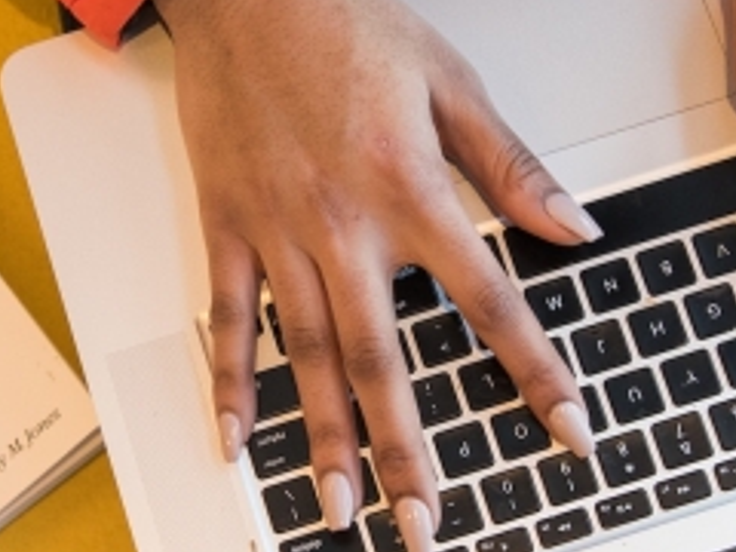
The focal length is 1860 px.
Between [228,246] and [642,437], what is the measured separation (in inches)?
7.1

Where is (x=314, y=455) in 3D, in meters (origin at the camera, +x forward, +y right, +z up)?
(0.72, -0.02, -0.07)

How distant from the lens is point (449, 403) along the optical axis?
2.41 ft

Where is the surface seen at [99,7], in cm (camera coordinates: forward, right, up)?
(75, -11, 11)

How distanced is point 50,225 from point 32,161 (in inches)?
1.2

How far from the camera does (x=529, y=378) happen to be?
0.71 meters

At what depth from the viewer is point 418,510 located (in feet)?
2.32

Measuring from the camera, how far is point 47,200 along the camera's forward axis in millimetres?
757

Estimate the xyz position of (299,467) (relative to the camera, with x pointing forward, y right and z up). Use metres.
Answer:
(0.73, -0.03, -0.08)

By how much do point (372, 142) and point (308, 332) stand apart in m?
0.08

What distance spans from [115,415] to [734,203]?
0.26 m

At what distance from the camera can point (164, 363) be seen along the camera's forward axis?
0.75 metres

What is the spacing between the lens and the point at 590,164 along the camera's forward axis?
0.75 metres

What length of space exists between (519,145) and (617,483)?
0.14 meters

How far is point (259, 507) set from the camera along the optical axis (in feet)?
2.39

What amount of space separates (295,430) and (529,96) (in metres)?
0.17

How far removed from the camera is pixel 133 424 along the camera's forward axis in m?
0.74

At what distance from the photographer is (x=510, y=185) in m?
0.72
